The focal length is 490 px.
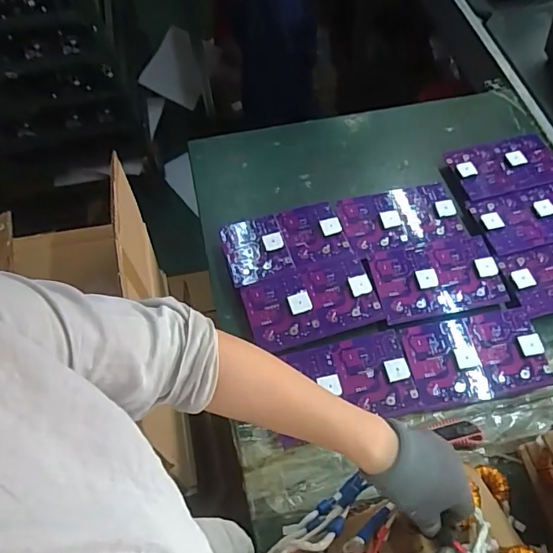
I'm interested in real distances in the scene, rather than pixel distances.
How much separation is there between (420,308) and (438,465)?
330 mm

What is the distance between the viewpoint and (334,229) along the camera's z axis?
32.15 inches

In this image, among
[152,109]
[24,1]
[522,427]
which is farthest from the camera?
[152,109]

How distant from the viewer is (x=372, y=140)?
98.5 centimetres

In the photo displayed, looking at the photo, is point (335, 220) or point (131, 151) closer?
point (335, 220)

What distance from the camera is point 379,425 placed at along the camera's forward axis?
444 millimetres

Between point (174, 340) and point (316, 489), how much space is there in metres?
0.340

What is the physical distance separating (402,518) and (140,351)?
353 mm

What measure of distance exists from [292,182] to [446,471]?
62.0 centimetres

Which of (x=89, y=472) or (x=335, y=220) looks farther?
(x=335, y=220)

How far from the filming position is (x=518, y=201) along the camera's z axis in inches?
33.24

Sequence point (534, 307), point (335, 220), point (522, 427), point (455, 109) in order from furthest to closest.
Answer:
point (455, 109)
point (335, 220)
point (534, 307)
point (522, 427)

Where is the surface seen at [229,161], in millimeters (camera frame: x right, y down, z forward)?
(-87, -214, 939)

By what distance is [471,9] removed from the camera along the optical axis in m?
1.243

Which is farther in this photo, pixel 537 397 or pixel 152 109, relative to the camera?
pixel 152 109

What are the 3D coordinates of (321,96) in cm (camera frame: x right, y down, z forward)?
(18.3, -72.3, 199.3)

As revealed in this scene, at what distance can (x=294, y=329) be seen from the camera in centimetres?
72.9

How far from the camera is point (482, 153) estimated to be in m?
0.904

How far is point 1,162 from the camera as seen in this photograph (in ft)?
5.570

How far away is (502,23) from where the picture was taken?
1185 mm

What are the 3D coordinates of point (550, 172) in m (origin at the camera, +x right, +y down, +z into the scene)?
(0.506, -0.193, 0.878)

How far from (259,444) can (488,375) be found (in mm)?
339

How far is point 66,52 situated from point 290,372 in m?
1.336
